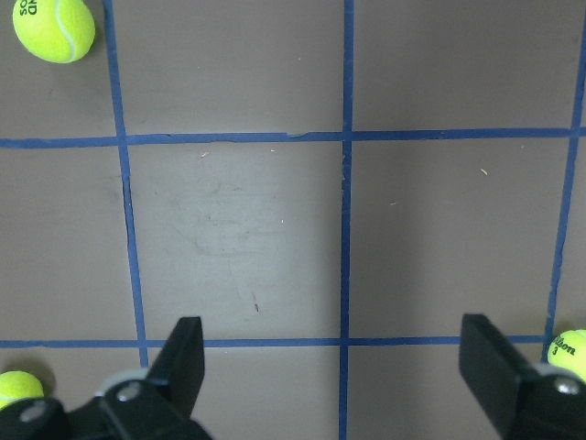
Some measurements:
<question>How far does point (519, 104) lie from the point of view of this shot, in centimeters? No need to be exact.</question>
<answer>44 centimeters</answer>
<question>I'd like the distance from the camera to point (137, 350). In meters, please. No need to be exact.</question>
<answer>0.51 meters</answer>
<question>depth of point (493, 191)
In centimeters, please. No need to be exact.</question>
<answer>46 centimeters</answer>
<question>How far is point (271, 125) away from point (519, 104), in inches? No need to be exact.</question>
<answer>10 inches</answer>
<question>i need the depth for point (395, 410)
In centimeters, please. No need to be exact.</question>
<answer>53 centimeters</answer>
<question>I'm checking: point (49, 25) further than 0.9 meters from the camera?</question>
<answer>No</answer>
